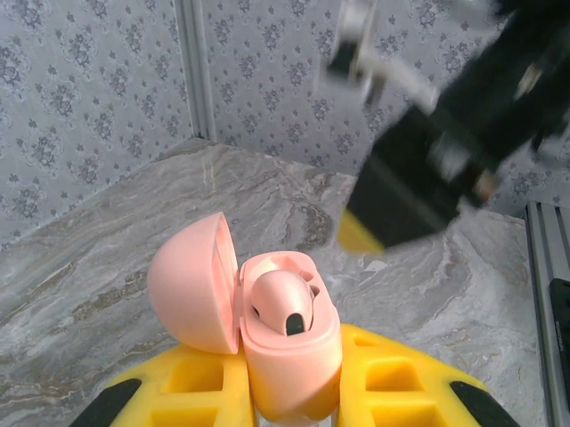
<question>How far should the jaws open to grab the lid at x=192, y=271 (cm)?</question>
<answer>Something like 1.9 centimeters.</answer>
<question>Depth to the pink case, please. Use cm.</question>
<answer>That's 6.6 centimeters.</answer>
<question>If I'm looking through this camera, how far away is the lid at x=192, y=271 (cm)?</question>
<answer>6.7 centimeters.</answer>
